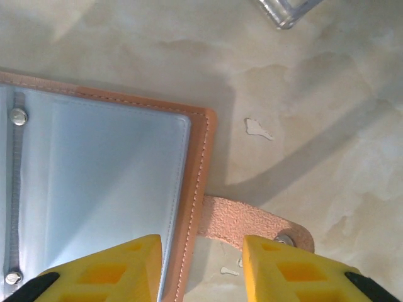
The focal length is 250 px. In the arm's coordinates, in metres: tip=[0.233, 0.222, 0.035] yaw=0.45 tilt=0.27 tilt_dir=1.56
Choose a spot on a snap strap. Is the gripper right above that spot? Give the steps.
Snap strap: at (253, 223)
Spot straight below the gripper: (196, 217)
Offset right in the picture ≈ 0.029 m
Offset up in the picture ≈ -0.007 m
Picture right, in the arm's axes = (cos(yaw), sin(yaw)) = (cos(0.45), sin(0.45)) = (0.900, 0.435)
Picture up, in the arm's axes = (-sin(yaw), cos(yaw)) = (-0.435, 0.900)
Move = offset right · picture right + offset up · picture up = 0.029 · (0.900, 0.435) + (-0.007) · (-0.435, 0.900) = (0.029, 0.006) m
New position = tip + move = (0.233, 0.222) + (0.029, 0.006) = (0.262, 0.228) m
Distance to move = √(0.029² + 0.006²) = 0.030 m
Lined up (within 0.02 m)? 0.030 ≥ 0.02, so no
